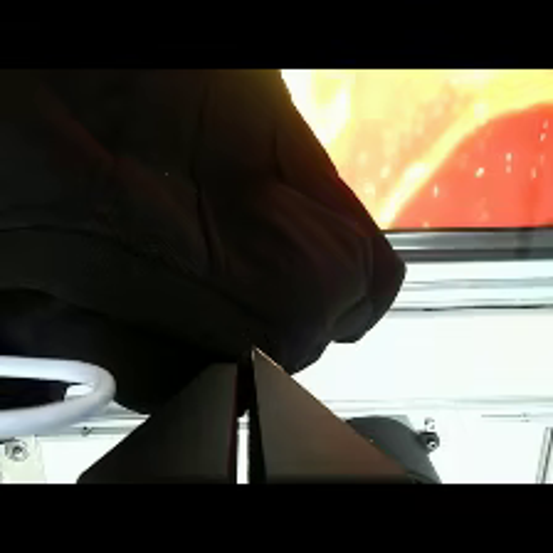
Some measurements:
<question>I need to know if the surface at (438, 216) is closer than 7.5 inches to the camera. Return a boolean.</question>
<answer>False</answer>
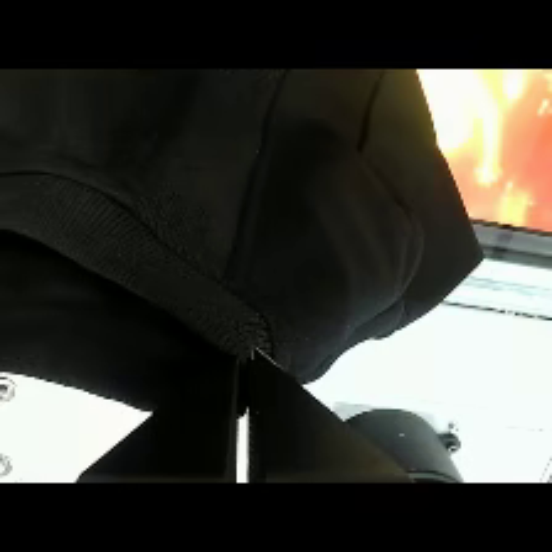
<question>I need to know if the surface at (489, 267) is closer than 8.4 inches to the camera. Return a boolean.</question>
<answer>False</answer>
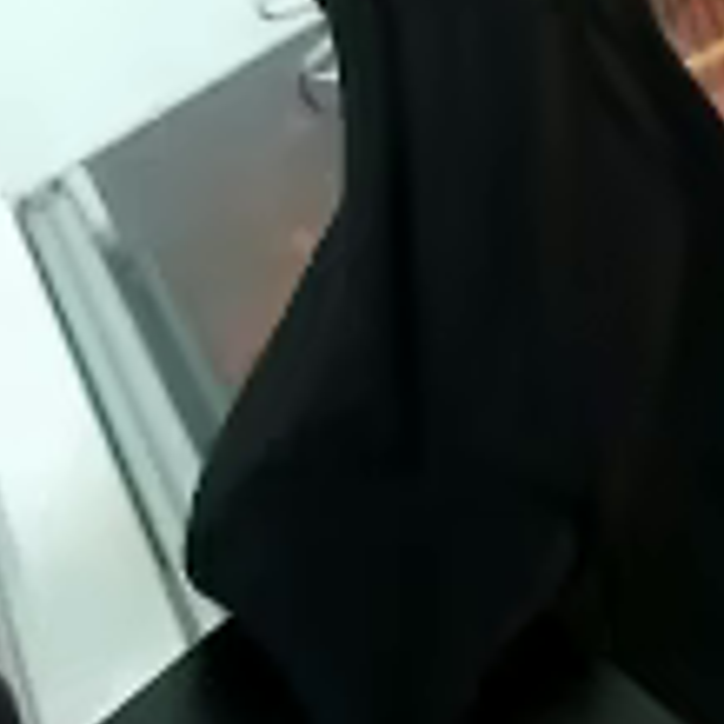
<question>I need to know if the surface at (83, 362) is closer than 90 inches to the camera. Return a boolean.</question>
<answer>True</answer>
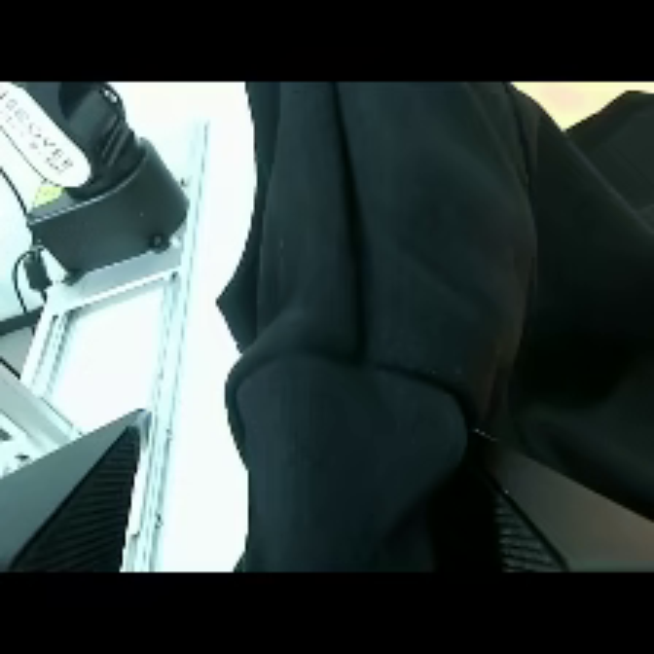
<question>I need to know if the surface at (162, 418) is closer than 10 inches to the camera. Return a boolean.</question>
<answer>False</answer>
